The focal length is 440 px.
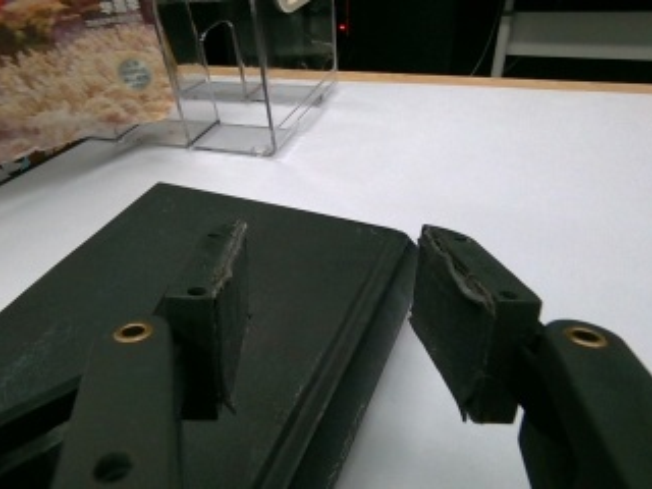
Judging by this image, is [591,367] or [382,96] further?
[382,96]

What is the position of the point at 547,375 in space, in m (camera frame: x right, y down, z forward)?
(0.032, 0.019, 0.067)

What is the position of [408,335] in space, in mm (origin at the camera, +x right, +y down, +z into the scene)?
(36, 40, 200)

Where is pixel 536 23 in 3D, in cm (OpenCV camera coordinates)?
(75.0, -79.0, 162.4)

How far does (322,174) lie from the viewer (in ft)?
1.027

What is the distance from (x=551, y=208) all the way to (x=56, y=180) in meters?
0.355

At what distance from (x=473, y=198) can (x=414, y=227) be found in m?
0.047

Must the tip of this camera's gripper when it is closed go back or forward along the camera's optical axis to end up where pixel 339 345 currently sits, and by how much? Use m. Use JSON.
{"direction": "forward", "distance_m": 0.039}

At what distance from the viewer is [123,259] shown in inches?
7.70

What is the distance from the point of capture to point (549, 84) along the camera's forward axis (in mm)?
404

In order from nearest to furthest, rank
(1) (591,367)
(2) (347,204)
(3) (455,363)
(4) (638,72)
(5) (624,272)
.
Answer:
1. (1) (591,367)
2. (3) (455,363)
3. (5) (624,272)
4. (2) (347,204)
5. (4) (638,72)

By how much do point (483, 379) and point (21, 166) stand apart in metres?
0.404

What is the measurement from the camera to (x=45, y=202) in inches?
12.32

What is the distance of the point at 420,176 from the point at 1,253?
277 mm

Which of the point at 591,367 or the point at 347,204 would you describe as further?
the point at 347,204

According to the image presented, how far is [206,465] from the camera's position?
12.2 cm

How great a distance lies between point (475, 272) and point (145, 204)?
0.193 meters

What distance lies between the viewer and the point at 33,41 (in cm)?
28.3

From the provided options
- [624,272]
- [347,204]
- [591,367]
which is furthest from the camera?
[347,204]

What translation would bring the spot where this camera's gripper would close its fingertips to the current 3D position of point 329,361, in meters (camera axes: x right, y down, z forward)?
(0.000, 0.032, 0.035)

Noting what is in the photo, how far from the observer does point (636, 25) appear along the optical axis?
60.09 inches

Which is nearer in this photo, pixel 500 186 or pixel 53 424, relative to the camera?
pixel 53 424

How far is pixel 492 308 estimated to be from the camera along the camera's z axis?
74mm

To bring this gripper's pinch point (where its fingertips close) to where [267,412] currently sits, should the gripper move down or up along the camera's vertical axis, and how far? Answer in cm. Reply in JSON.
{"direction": "down", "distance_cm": 4.5}

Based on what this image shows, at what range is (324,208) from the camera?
0.917 feet

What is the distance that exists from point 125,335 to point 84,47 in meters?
0.312

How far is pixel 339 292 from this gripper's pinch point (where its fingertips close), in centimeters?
5.9
